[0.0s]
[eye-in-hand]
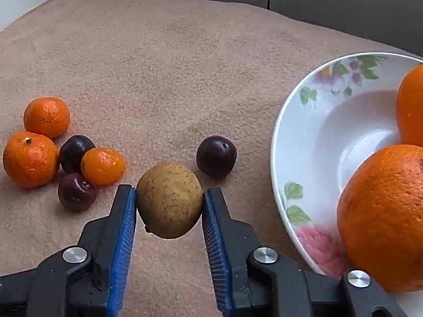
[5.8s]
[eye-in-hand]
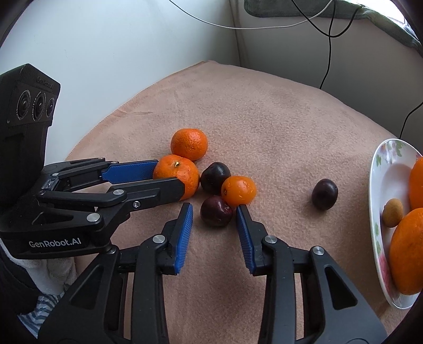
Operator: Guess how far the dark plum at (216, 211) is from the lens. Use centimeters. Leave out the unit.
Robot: 11.2
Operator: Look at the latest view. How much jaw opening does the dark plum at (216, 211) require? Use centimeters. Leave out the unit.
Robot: 2.5
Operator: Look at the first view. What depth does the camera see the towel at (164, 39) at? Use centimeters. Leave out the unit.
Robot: 29.9
